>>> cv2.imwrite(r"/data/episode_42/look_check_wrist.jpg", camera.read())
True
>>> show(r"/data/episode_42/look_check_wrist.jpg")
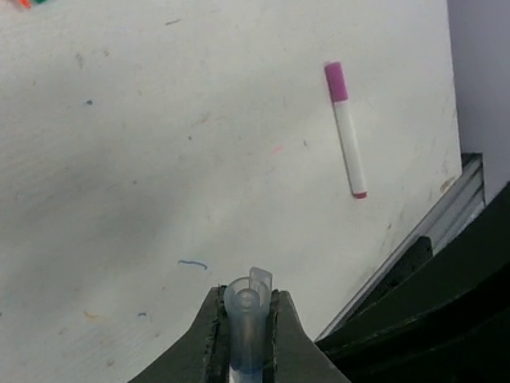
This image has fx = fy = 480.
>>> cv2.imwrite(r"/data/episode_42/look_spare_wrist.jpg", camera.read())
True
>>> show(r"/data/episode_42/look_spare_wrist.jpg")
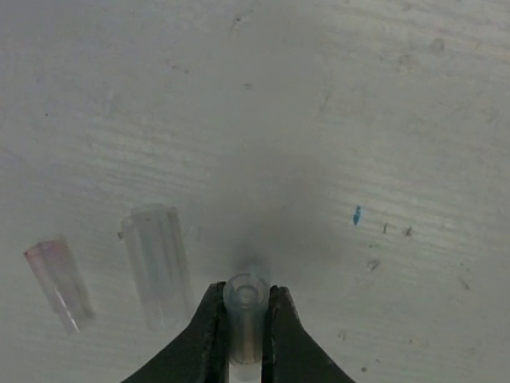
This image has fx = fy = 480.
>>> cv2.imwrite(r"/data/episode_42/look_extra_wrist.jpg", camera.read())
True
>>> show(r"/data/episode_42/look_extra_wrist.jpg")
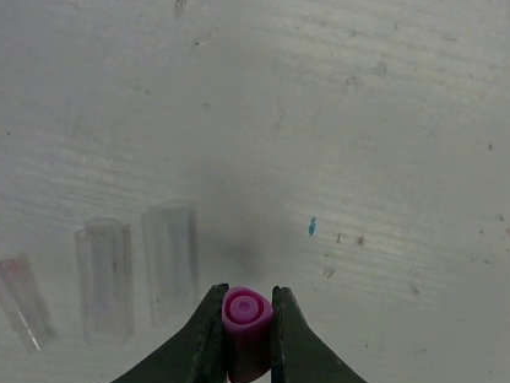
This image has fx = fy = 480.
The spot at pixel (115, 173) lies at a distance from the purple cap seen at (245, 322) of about 2.7 in.
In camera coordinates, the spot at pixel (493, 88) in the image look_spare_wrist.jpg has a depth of 5.4 in.
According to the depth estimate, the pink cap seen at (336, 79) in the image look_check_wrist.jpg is 15.4 in from the camera.
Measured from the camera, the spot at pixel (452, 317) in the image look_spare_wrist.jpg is 6.5 in away.
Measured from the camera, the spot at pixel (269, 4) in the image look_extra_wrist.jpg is 5.6 in away.
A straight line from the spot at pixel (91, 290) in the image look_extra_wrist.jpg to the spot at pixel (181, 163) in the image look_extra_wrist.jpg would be 2.2 in long.
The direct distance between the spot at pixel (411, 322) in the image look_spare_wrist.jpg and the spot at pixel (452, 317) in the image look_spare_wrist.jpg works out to 0.6 in.
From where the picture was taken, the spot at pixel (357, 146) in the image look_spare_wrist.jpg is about 5.8 in away.
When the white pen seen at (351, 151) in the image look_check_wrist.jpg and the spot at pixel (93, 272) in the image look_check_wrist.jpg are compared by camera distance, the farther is the white pen seen at (351, 151) in the image look_check_wrist.jpg.
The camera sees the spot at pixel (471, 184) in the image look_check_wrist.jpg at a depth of 25.5 in.
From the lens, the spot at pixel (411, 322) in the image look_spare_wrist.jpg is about 6.6 in away.
